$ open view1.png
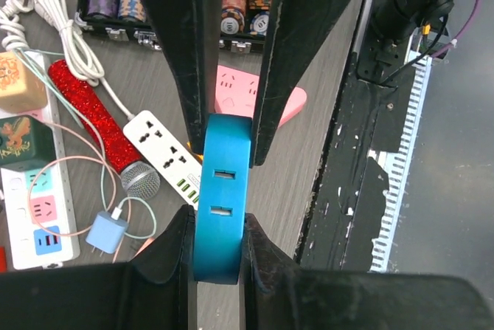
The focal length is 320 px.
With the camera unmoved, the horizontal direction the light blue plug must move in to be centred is right.
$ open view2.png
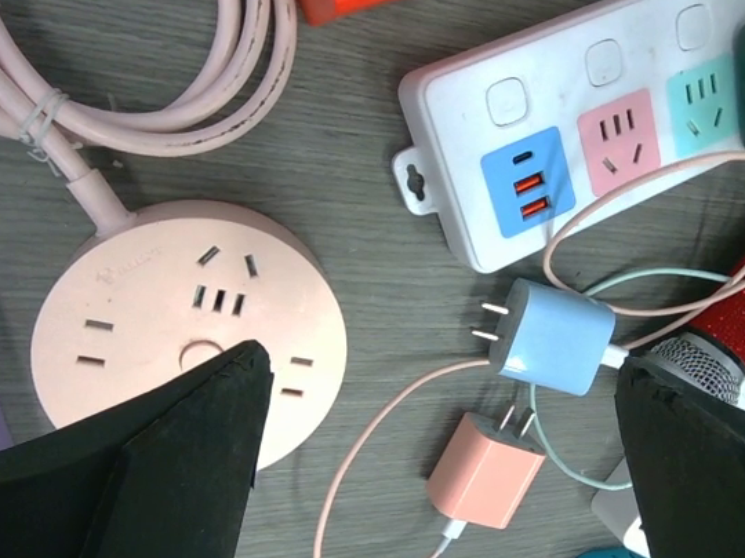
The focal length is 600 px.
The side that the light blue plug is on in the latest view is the right.
